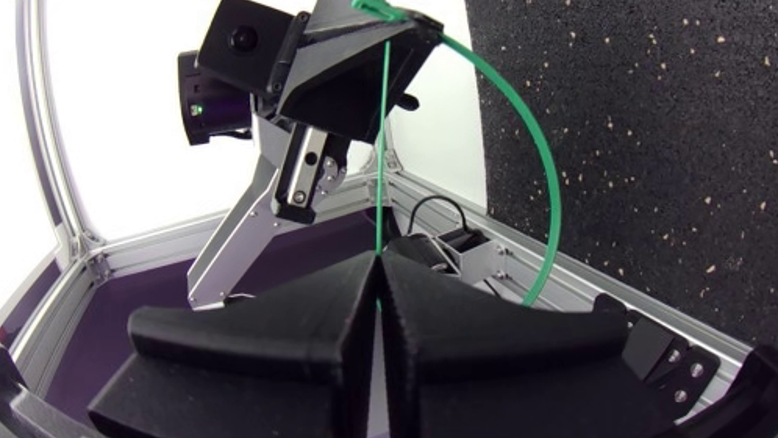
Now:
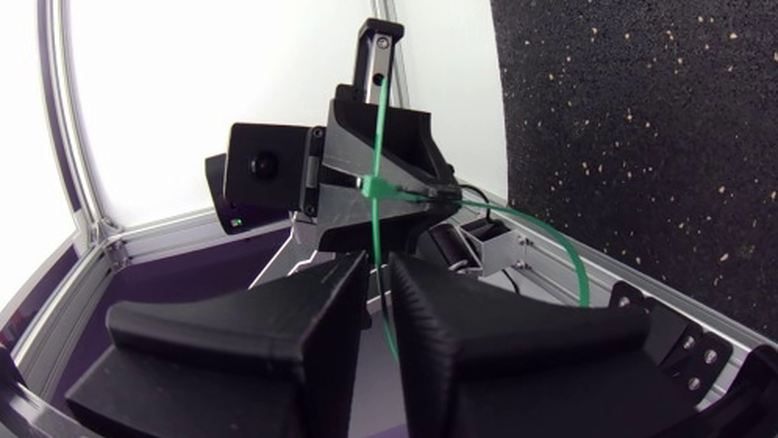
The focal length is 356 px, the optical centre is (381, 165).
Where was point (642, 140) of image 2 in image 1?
[624, 148]
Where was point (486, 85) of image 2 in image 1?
[463, 91]
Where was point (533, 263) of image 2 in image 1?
[513, 273]
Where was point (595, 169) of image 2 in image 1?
[575, 179]
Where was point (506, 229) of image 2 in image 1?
[486, 239]
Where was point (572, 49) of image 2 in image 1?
[550, 54]
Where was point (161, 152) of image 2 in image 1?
[139, 164]
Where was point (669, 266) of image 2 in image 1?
[653, 278]
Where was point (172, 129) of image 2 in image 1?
[149, 140]
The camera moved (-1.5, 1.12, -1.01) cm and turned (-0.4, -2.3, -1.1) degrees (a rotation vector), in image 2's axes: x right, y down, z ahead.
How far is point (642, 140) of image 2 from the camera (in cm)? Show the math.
Same point in image 1: (624, 148)
Lens distortion: too large to triangulate
Depth by eye ≈ 26.6 cm
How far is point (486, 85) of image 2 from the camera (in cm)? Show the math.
Same point in image 1: (463, 91)
Lens distortion: small
With the camera's turn undone = (463, 91) rotated by (0.4, 2.3, 1.1) degrees = (480, 89)
Shift in x = 480 − 486 = -6 px, too small to triangulate
Depth by eye ≈ 50.5 cm
